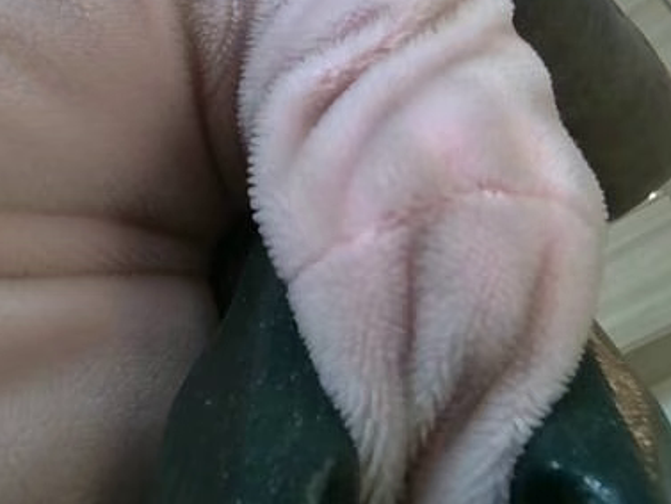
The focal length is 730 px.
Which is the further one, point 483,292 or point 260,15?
point 260,15

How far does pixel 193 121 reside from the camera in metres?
0.087

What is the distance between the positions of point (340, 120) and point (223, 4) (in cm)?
3.3

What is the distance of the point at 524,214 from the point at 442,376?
0.56 inches

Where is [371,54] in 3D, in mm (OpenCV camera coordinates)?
(3, -18, 64)

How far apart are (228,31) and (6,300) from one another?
3.9 centimetres

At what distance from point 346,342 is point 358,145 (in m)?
0.016

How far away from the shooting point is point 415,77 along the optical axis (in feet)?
0.202

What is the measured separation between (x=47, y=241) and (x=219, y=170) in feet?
0.082

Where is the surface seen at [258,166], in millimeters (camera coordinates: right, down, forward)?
(-7, -8, 63)

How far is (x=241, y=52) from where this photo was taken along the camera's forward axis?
8.4 cm

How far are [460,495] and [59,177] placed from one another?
0.051 meters

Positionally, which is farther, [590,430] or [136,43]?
[136,43]

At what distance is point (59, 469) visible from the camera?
0.069 m

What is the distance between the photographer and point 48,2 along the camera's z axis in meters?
0.075

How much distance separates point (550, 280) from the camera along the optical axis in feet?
0.187

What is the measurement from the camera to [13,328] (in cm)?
6.8

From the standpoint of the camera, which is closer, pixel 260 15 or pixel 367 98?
pixel 367 98

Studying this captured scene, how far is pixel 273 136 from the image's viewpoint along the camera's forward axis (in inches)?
2.46

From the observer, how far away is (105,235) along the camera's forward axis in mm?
81

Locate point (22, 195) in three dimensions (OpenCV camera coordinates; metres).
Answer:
(-0.032, -0.006, 0.072)
